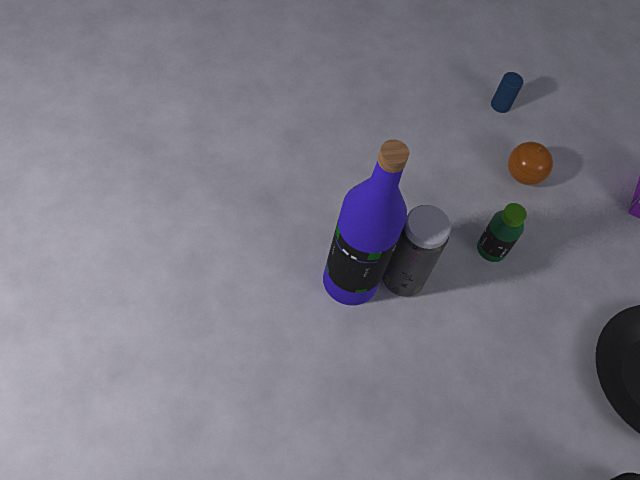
From the lens, the bottle located at (502, 233) is about 102.5 cm away.
Between the cylinder located at (507, 92) and the jar located at (417, 250), the one that comes first in depth is the jar.
The depth at point (470, 192) is 114.0 cm.
Point (519, 178) appears at a camera distance of 112.9 cm.
